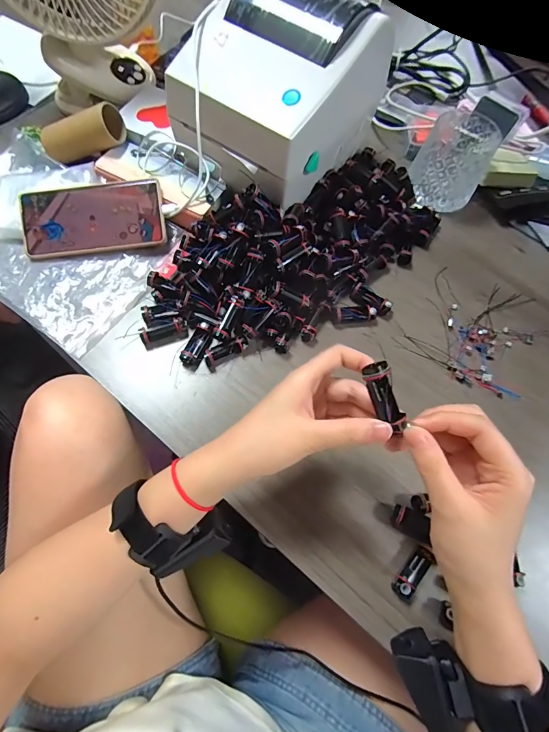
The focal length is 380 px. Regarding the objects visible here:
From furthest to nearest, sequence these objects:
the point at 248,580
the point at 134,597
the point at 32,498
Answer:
the point at 248,580, the point at 134,597, the point at 32,498

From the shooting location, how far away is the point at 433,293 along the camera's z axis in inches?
17.92

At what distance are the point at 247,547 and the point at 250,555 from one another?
0.068ft

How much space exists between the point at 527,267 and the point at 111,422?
1.682 ft

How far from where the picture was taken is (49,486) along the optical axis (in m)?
0.307

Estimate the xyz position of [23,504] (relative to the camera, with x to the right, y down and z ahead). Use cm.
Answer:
(-21.4, 11.8, 30.9)

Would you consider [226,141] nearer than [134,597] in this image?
No

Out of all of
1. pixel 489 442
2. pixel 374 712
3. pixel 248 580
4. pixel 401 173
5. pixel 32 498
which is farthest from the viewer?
pixel 248 580

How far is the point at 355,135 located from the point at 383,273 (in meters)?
0.178

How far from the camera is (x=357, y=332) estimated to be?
429 millimetres

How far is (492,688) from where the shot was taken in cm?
24.3

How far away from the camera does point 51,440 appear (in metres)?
0.310

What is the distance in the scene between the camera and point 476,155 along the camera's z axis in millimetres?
467

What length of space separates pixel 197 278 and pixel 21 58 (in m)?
0.630

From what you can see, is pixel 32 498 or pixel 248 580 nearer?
pixel 32 498

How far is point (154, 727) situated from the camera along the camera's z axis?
1.015 ft

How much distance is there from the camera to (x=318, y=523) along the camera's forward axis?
1.118ft

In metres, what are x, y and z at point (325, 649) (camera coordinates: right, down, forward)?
(0.059, 0.336, 0.444)

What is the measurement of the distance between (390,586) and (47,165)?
0.627m

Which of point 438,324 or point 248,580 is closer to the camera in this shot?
point 438,324

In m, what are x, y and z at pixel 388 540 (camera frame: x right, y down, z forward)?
(0.102, 0.156, 0.340)

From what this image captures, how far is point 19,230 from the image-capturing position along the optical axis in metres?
0.431

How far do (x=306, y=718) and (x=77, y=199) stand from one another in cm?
62.5
